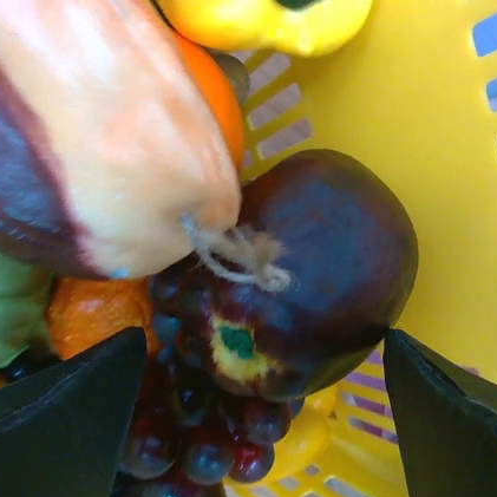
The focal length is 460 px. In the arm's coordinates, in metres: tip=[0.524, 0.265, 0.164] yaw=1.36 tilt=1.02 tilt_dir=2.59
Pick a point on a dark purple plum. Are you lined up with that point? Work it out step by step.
Dark purple plum: pixel (321, 260)
Going straight down, the gripper lands at: (262, 340)
Offset right in the image ≈ 0.001 m
Offset up in the image ≈ 0.023 m
Image right, in the arm's axes = (cos(yaw), sin(yaw)) = (cos(1.36), sin(1.36)) = (0.209, 0.978)
Image up, in the arm's axes = (-sin(yaw), cos(yaw)) = (-0.978, 0.209)
Move = offset right × image right + offset up × image up = 0.001 × (0.209, 0.978) + 0.023 × (-0.978, 0.209) = (-0.022, 0.006) m
Target = tip + move = (0.524, 0.265) + (-0.022, 0.006) = (0.502, 0.271) m
Length of the move = √((-0.022)² + 0.006²) = 0.023 m
Lined up (within 0.02 m)? 0.023 ≥ 0.02, so no
